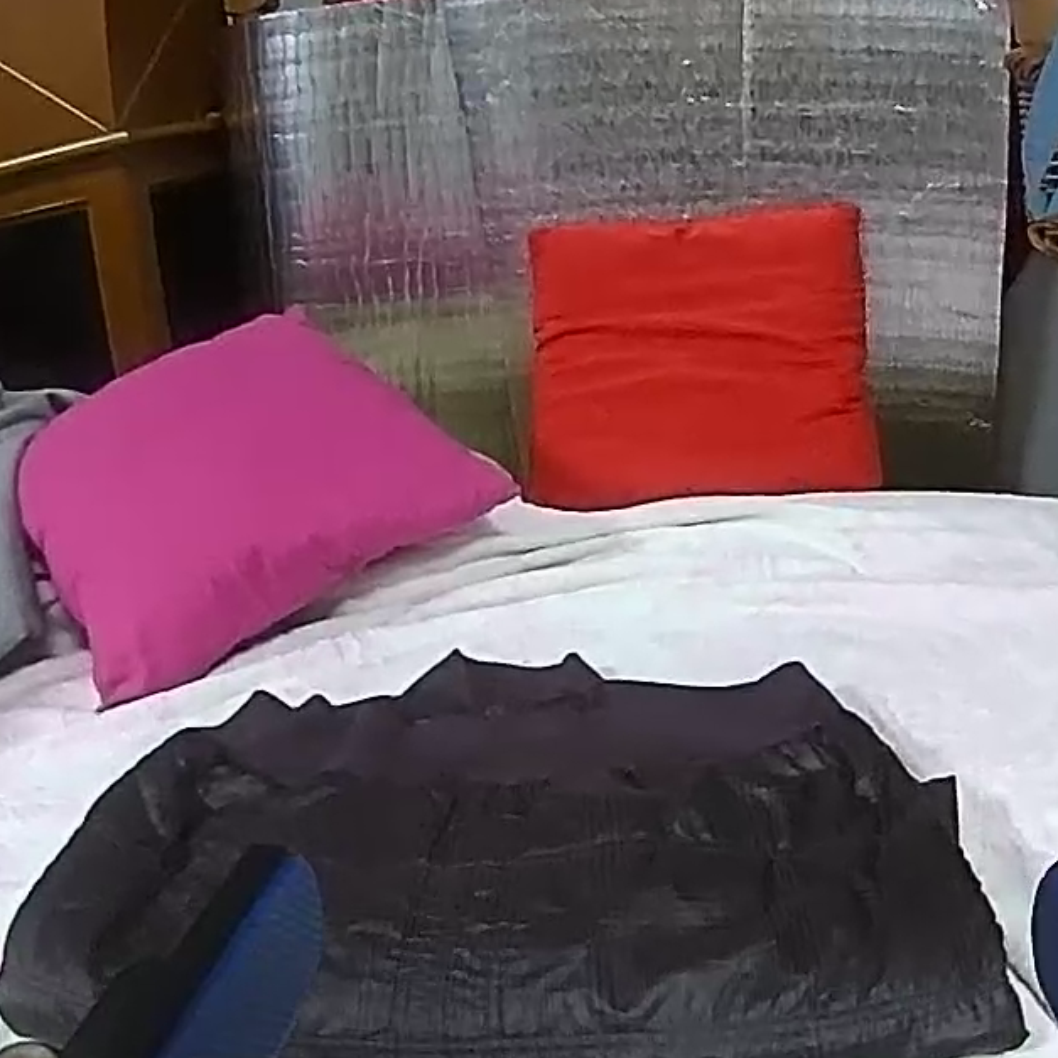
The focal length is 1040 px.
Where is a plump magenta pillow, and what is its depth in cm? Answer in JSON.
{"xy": [242, 471], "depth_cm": 84.0}
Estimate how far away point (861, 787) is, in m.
0.587
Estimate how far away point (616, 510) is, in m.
1.051
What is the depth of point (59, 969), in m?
0.440
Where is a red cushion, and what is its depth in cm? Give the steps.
Location: (701, 358)
Edges: (533, 368), (865, 344)
Span in the image = √((865 - 533)² + (368 - 344)²) = 333 px
Real span ≈ 39.8 cm
Distance from the camera = focal length × real span / span in the image = 1040 × 39.8 / 333 = 124.3 cm
